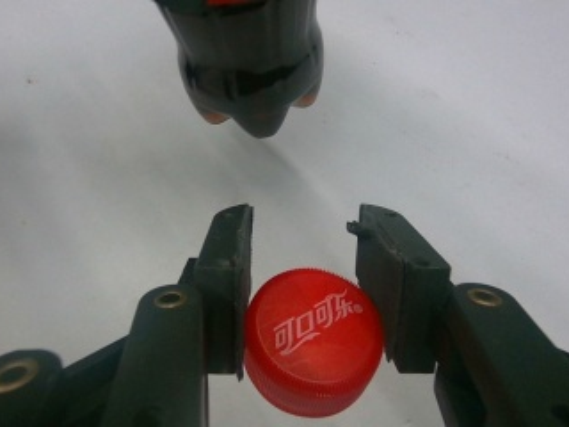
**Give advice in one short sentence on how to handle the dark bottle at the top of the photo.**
Grip it firmly but gently around the body so it doesn't get crushed or slip.

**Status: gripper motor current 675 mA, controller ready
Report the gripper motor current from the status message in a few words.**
675 mA

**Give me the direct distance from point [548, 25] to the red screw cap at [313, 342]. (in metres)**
0.282

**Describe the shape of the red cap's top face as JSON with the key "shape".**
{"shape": "round"}

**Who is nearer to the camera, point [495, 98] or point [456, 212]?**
point [456, 212]

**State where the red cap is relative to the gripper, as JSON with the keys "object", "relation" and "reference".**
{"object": "red cap", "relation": "between", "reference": "gripper jaws"}

